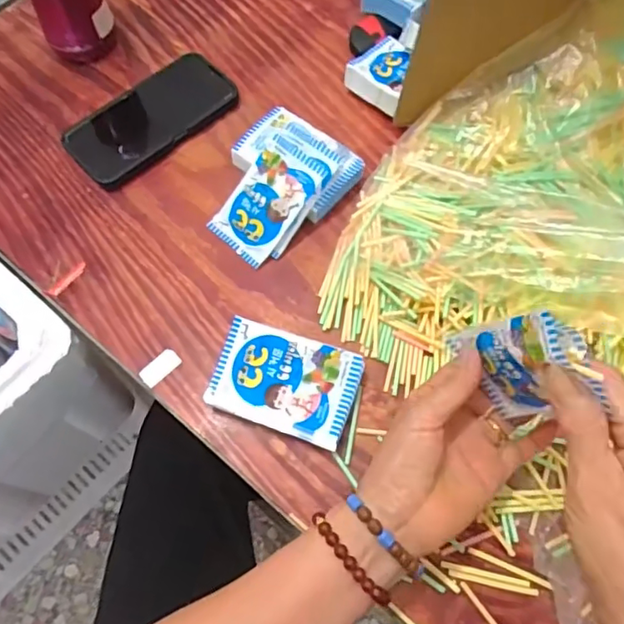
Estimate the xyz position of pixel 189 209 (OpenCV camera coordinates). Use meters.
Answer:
(-0.112, -0.094, 0.522)

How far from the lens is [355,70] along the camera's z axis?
0.561 meters

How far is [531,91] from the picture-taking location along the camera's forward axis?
450 millimetres

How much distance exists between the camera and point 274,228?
49.8cm

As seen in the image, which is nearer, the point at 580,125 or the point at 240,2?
the point at 580,125

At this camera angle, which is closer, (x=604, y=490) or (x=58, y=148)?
(x=604, y=490)

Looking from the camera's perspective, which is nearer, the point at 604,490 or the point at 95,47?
the point at 604,490

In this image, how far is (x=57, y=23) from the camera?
0.564 m

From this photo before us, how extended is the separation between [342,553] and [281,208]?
0.286 meters

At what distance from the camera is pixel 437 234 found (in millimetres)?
468

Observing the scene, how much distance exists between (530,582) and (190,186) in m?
0.427

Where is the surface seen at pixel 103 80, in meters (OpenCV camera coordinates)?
(-0.214, -0.238, 0.585)

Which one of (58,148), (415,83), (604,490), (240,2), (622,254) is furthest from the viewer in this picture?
(240,2)

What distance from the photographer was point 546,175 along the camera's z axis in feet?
1.477

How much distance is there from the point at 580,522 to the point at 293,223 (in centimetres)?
32.1

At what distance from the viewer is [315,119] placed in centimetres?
56.7

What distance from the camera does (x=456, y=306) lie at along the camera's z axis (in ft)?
1.515

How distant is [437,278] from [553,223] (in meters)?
0.098

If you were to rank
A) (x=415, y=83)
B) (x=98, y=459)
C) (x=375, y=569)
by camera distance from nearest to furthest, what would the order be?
1. (x=375, y=569)
2. (x=415, y=83)
3. (x=98, y=459)

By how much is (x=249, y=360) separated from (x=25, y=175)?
0.297 m

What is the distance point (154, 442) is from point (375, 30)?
1.587ft

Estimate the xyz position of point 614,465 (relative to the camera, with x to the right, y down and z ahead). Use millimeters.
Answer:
(141, 72, 265)

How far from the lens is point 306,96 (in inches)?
22.94
